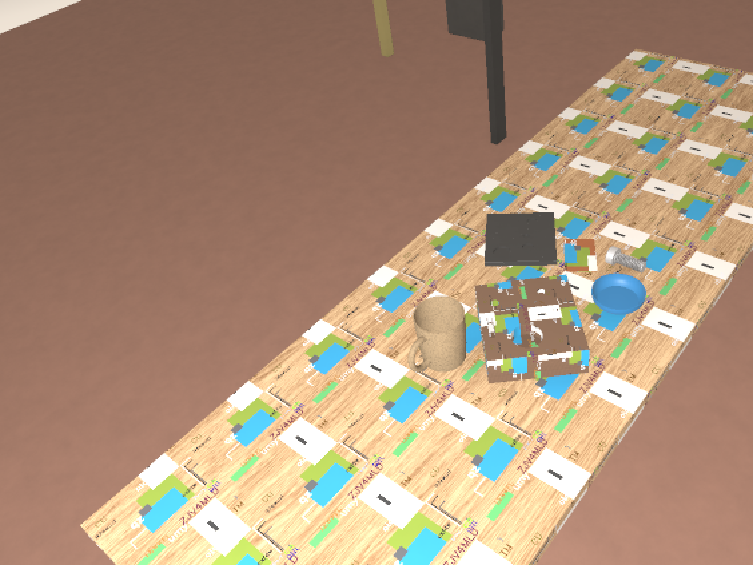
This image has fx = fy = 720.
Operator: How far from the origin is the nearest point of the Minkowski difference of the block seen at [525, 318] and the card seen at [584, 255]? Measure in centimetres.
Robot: 6.2
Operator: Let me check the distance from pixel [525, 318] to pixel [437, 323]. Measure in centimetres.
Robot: 13.8
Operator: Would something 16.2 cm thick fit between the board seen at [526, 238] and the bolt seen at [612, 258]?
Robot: no
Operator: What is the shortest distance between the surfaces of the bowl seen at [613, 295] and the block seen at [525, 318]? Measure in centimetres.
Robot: 3.7
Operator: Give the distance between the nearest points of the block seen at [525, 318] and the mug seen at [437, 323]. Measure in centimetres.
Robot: 2.4
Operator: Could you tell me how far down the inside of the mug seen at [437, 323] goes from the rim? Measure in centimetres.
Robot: 8.8
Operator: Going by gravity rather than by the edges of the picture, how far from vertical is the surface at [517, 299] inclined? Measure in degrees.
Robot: 90
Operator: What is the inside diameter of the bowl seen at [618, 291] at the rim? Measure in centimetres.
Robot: 8.1
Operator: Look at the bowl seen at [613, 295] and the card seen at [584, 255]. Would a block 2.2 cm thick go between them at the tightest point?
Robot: yes
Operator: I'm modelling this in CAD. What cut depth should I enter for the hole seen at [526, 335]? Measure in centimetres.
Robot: 2.1
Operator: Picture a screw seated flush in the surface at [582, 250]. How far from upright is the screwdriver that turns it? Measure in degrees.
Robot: 0
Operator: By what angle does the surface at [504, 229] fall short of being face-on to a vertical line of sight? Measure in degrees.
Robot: 0
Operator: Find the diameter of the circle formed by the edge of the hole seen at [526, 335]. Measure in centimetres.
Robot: 4.7
